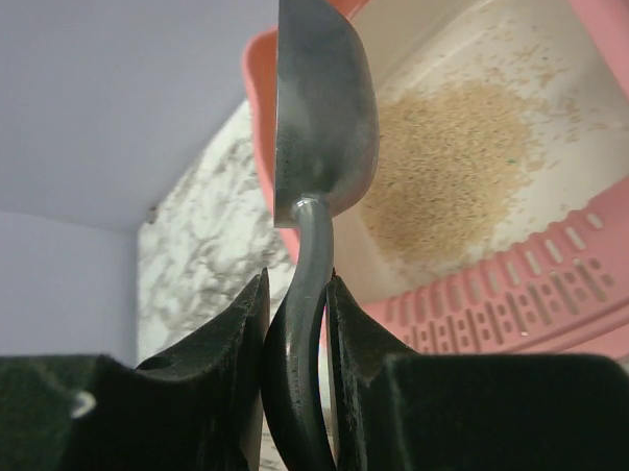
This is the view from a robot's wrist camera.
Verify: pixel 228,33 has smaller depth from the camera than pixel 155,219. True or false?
True

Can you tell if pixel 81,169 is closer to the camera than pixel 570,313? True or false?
False

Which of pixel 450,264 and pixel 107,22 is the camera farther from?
Pixel 107,22

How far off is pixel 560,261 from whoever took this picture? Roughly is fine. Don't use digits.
Twenty-one centimetres

